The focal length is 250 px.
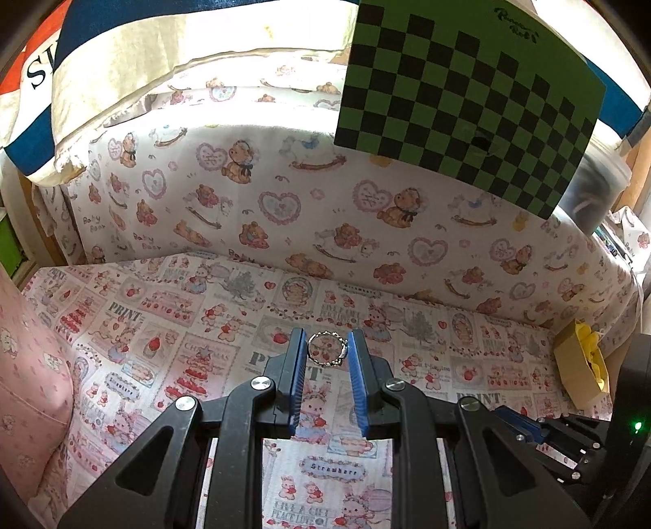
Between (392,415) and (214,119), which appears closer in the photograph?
(392,415)

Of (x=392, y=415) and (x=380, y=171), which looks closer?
(x=392, y=415)

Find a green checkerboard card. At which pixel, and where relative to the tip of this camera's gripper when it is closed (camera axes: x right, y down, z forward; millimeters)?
[468, 94], offset (79, -132, -37)

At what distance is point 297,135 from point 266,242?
103mm

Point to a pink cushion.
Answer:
(29, 366)

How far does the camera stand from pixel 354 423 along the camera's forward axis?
0.499ft

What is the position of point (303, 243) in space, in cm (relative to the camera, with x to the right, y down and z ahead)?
(-1.8, -2.5, 21.8)

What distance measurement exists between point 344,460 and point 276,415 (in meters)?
0.11

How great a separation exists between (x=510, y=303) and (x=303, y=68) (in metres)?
0.35

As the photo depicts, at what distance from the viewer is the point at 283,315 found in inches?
8.26

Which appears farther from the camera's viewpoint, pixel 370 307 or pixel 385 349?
pixel 370 307

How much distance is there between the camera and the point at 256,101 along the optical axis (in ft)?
0.72

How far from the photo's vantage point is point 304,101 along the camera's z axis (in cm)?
22.0

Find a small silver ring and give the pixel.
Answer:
[326, 348]

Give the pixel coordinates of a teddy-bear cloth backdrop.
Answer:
(326,195)

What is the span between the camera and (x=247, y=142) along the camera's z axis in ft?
0.53

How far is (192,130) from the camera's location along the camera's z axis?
15.7 cm

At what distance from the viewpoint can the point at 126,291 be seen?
20.6 cm

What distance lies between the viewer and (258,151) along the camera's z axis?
16.6cm

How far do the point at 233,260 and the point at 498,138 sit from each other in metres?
0.25

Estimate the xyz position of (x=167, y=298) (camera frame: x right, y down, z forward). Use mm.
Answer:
(-150, 26, 206)
